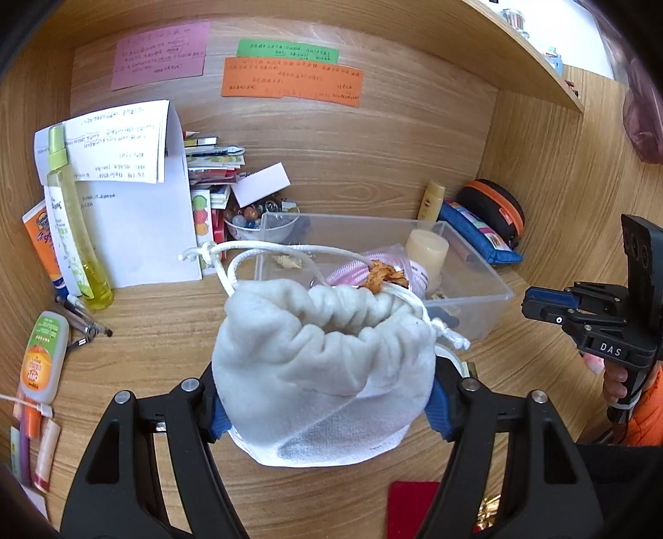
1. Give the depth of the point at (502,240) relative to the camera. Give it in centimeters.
39.0
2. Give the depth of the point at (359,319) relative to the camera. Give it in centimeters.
8.5
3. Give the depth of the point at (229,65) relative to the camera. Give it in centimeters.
24.4
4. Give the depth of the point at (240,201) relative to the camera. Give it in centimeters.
30.1
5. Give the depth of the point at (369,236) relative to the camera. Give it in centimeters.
33.2
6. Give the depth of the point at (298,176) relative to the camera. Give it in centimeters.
38.5
